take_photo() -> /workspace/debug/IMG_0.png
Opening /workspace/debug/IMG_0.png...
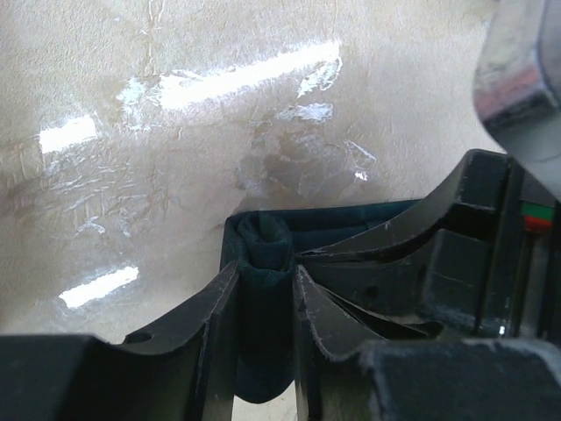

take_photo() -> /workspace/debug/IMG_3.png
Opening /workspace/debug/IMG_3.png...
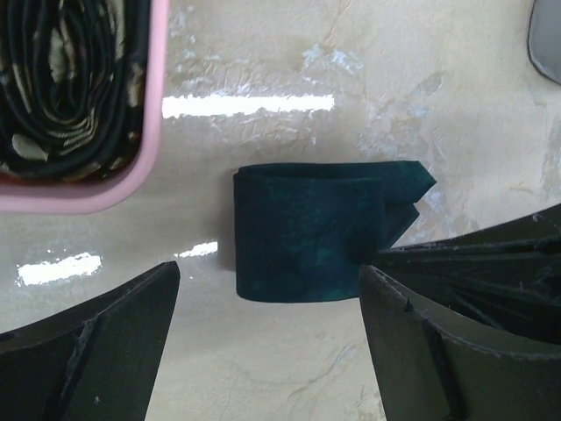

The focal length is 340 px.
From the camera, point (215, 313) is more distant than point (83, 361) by 6 inches.
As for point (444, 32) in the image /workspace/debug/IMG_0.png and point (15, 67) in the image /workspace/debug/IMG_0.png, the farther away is point (444, 32) in the image /workspace/debug/IMG_0.png.
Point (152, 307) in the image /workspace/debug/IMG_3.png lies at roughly 5 inches from the camera.
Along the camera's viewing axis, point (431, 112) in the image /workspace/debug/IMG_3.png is 11 inches out.
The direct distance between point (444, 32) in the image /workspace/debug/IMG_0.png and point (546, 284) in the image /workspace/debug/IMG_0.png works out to 7 inches.
